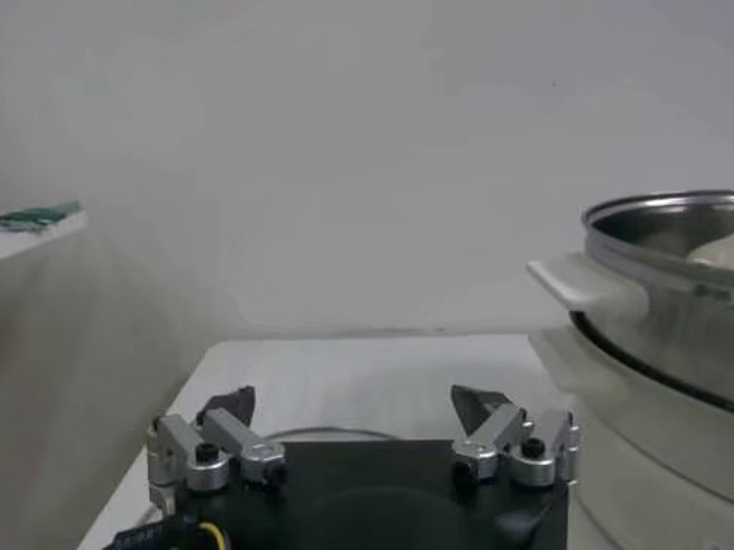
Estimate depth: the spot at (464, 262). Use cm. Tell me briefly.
Estimated at 67.6 cm.
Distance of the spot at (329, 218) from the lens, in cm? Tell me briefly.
Roughly 66.3 cm from the viewpoint.
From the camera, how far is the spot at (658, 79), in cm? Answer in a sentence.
The depth is 60.5 cm.
